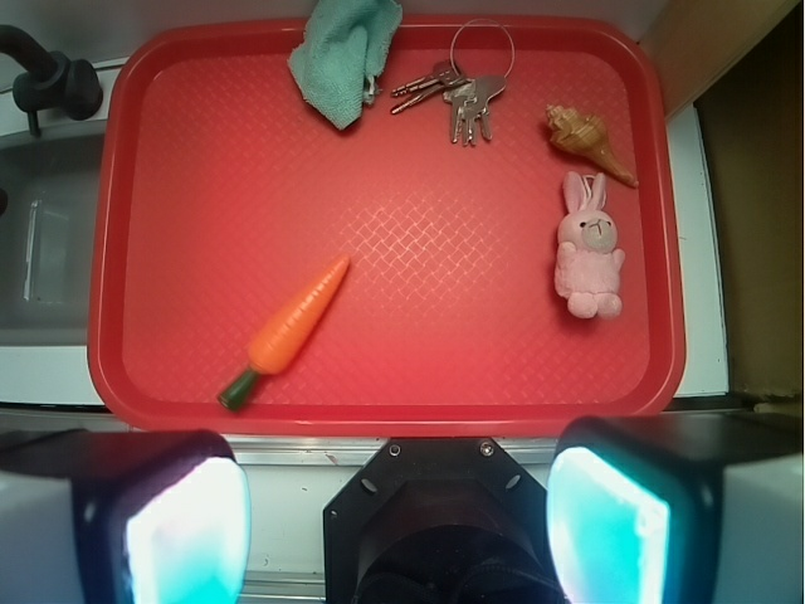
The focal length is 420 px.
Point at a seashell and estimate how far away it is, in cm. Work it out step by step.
Position in the image: (586, 137)
Endpoints: (585, 159), (604, 124)
Span in pixels = √((604 - 585)² + (159 - 124)²) = 40 px
Physical span ≈ 2.7 cm
Depth = focal length · physical span / span in pixels = 420 · 2.7 / 40 = 28.4 cm
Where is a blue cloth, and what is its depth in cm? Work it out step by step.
Position in the image: (344, 53)
Endpoints: (304, 42), (383, 70)
Span in pixels = √((383 - 304)² + (70 - 42)²) = 84 px
Physical span ≈ 6.2 cm
Depth = focal length · physical span / span in pixels = 420 · 6.2 / 84 = 31.0 cm
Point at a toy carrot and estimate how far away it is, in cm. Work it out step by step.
Position in the image: (292, 329)
Endpoints: (224, 406), (349, 260)
Span in pixels = √((349 - 224)² + (406 - 260)²) = 192 px
Physical span ≈ 13.3 cm
Depth = focal length · physical span / span in pixels = 420 · 13.3 / 192 = 29.1 cm
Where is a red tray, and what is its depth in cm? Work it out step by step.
Position in the image: (377, 390)
Endpoints: (97, 227), (673, 227)
Span in pixels = 673 - 97 = 576 px
Physical span ≈ 41.7 cm
Depth = focal length · physical span / span in pixels = 420 · 41.7 / 576 = 30.4 cm
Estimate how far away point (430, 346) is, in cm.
29.5
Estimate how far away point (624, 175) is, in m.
0.294
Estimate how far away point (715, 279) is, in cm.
31.0
